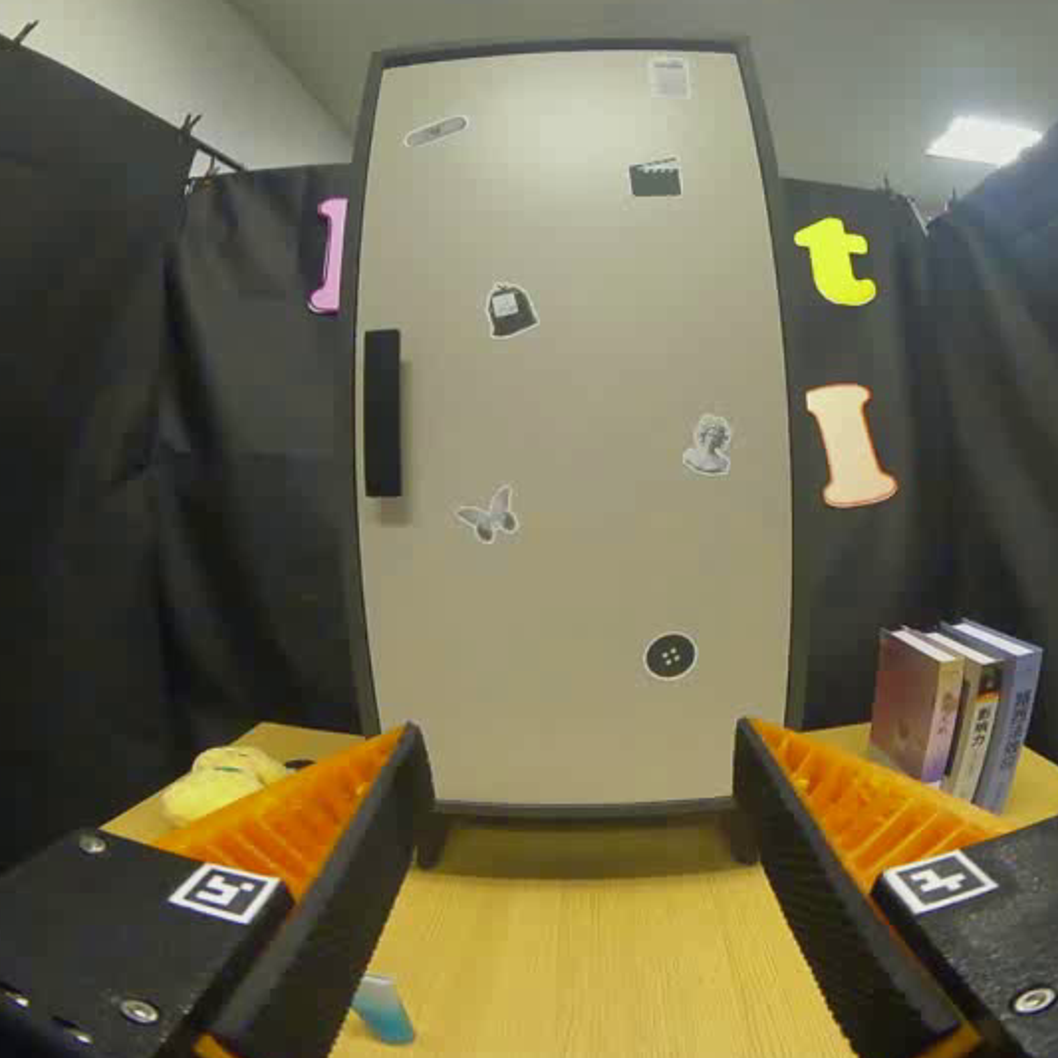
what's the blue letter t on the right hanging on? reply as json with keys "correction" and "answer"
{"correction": "the letter t is yellow, not blue", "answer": "a black curtain"}
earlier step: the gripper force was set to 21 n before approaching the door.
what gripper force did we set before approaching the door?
the gripper force was set to 21 n.
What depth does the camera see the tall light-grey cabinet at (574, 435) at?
Looks like 49.6 cm.
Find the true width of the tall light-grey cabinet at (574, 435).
Probably around 33.9 cm.
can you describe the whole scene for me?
a small cabinet with a pale door covered in black-and-white stickers stands on a wooden surface, with black curtains behind it. colourful letters hang on either side, some books stand on the right and something soft and yellow sits on the left. the gripper's two black and orange fingers reach in from the bottom corners.
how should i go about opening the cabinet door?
grip the dark handle on the left side of the door and pull it gently towards you, leaving room for the door to swing.
